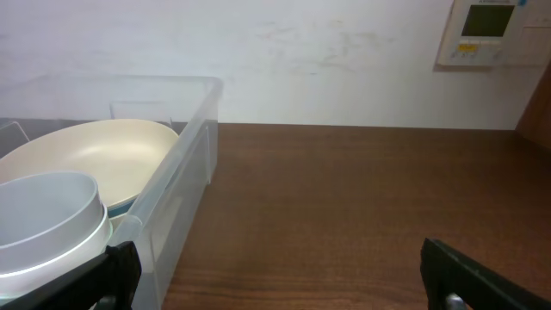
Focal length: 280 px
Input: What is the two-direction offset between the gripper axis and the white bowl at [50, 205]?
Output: Move the gripper 0.171 meters to the left and 0.052 meters down.
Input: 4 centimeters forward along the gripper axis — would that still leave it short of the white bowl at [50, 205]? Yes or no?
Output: Yes.
